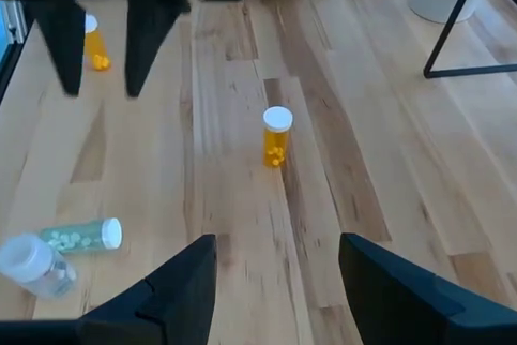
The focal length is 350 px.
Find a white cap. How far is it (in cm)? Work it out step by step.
Location: (278, 118)
Opposite edges: (263, 119), (292, 119)
Span in pixels = 292 - 263 = 29 px
Actual span ~ 2.6 cm
Distance = focal length * actual span / span in pixels = 350 * 2.6 / 29 = 31.4 cm
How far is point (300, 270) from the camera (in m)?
0.295
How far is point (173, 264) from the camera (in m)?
0.082
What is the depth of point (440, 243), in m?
0.308
